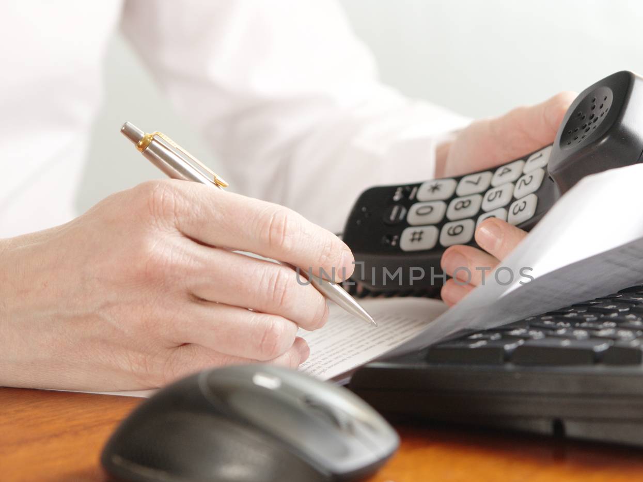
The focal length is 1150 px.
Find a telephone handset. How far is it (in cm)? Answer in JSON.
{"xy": [509, 188], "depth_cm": 56.8}
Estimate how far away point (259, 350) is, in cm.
45.2
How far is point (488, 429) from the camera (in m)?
0.39
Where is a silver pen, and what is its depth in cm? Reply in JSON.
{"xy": [205, 176], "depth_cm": 50.1}
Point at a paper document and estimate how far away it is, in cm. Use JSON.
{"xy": [364, 337], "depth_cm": 51.7}
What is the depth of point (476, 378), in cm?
38.1
